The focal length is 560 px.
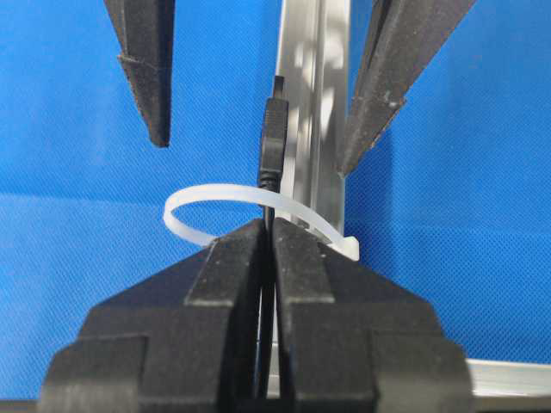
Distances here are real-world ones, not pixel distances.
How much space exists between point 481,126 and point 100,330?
0.707ft

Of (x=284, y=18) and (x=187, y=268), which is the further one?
(x=284, y=18)

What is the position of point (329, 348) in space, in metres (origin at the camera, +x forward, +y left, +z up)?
(0.075, -0.008, -0.018)

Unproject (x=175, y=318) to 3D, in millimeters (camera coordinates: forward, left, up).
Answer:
(80, 14, -15)

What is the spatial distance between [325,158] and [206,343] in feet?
0.47

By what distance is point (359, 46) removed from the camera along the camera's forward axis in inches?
10.48

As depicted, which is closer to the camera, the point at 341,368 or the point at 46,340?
the point at 341,368

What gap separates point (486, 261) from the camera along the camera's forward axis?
223 mm

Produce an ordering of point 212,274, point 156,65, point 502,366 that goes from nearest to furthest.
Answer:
point 212,274 < point 156,65 < point 502,366

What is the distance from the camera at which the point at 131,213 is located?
0.762 ft

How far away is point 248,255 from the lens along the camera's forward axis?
0.383 ft

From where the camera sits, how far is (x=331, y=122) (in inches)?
8.56

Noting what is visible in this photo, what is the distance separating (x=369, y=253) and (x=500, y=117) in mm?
90

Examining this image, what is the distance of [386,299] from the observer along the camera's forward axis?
3.41 inches

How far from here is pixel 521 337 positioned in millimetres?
211

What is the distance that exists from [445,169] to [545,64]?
7.8cm

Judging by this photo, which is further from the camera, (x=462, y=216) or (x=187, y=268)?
(x=462, y=216)

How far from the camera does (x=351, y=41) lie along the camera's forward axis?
266mm

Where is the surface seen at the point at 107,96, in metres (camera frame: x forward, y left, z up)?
(0.256, 0.075, 0.054)

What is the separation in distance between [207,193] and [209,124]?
0.11 m

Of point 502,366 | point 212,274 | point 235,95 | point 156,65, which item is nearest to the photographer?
point 212,274

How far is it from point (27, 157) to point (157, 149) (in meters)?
0.06

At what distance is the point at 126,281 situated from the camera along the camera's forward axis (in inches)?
8.68
